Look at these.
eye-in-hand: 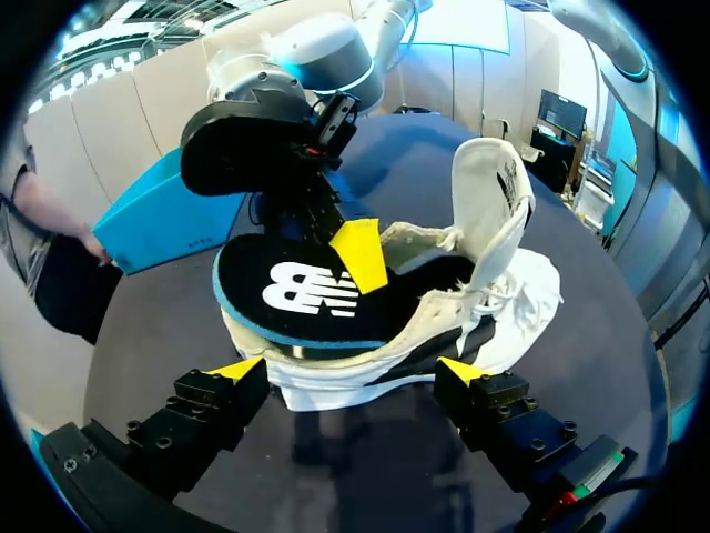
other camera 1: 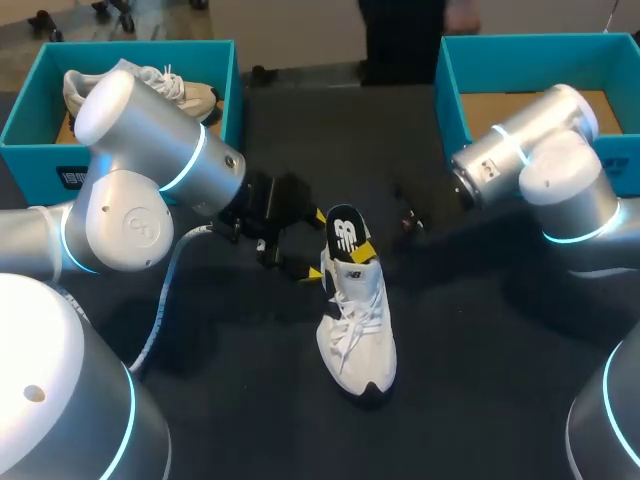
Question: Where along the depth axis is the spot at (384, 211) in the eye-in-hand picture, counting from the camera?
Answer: That's 0.335 m.

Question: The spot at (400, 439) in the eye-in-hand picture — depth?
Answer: The depth is 0.149 m.

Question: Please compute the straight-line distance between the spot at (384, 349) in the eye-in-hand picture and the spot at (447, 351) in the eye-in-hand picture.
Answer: Estimated: 0.048 m.

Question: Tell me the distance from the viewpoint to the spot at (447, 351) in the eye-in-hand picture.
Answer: The spot at (447, 351) in the eye-in-hand picture sits about 0.130 m away.

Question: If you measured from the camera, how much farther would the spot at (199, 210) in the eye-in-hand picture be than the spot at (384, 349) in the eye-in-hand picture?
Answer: It's 0.172 m farther away.

